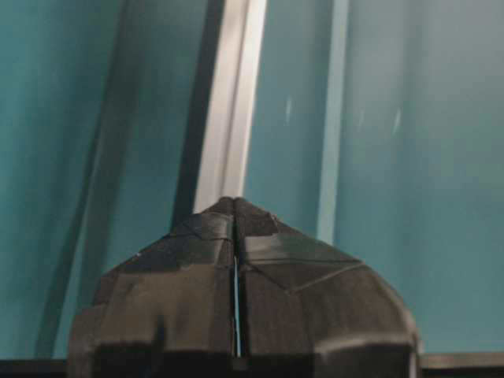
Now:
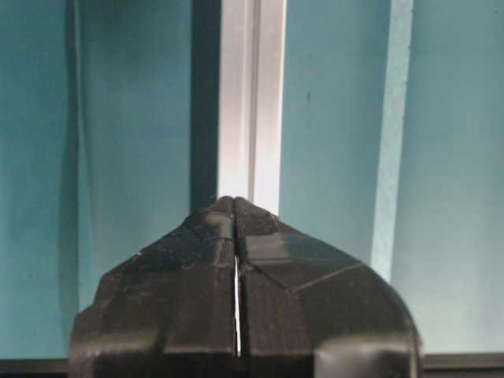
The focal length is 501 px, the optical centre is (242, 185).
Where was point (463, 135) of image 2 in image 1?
[379, 234]
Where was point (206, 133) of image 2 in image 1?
[184, 215]
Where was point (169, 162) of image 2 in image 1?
[152, 235]
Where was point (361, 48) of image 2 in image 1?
[303, 165]
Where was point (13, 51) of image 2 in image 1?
[49, 143]
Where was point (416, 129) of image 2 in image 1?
[343, 226]
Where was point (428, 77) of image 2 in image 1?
[352, 189]
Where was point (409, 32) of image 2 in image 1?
[338, 158]
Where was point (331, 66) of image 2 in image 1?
[282, 175]
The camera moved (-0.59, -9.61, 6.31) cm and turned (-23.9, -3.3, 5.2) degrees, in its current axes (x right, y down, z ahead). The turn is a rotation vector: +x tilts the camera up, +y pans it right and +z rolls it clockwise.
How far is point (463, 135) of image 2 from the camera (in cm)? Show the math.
In image 1: (379, 234)
Lens distortion: small
Corrected for the turn = (379, 234) rotated by (23.9, 3.3, -5.2) degrees = (413, 3)
Disparity in y = 3 - 135 = -132 px
Pixels from centre = 3 - 185 = -182 px
Depth = (focal length × move down - pixels from centre × move ahead) / disparity = (501 × (-9.61) - (-182) × 6.31) / (-132) = (-4814.61 - (-1148.42)) / (-132) = -3666.19 / (-132) = 27.8 cm
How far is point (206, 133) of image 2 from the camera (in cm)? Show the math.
In image 1: (184, 215)
Lens distortion: small
Corrected for the turn = (184, 215) rotated by (23.9, 3.3, -5.2) degrees = (204, 3)
Disparity in y = 3 - 133 = -130 px
Pixels from centre = 3 - 185 = -182 px
Depth = (focal length × move down - pixels from centre × move ahead) / disparity = (501 × (-9.61) - (-182) × 6.31) / (-130) = (-4814.61 - (-1148.42)) / (-130) = -3666.19 / (-130) = 28.2 cm
